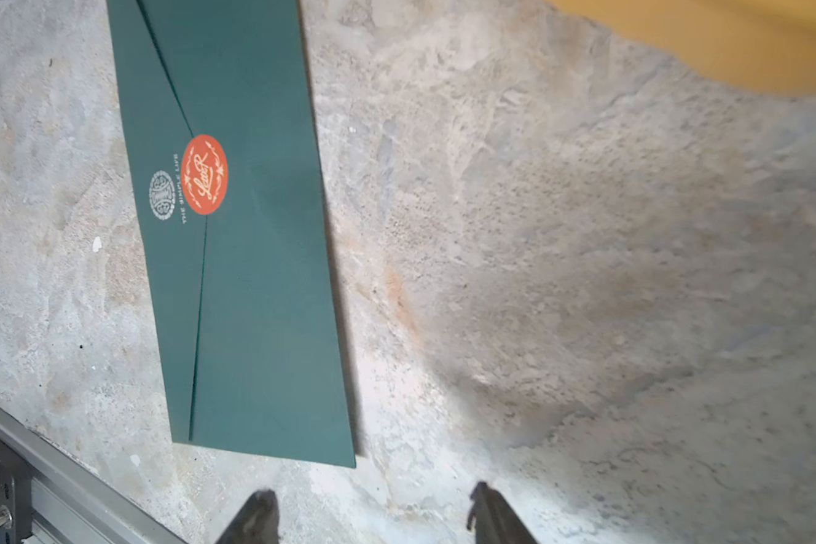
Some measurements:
the green envelope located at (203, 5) horizontal side vs hand: left
end effector to the green envelope axial: 13.9 cm
